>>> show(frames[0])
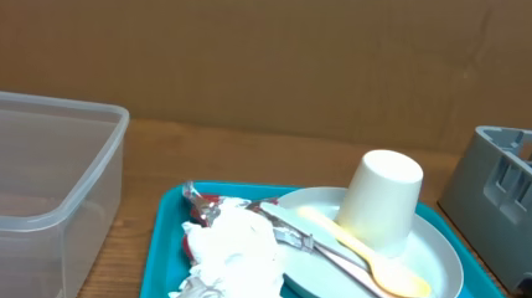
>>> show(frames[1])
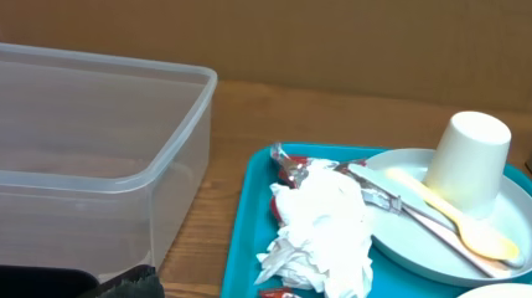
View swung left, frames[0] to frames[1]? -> yes
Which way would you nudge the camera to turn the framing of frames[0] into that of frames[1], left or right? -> left
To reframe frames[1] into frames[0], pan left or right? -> right
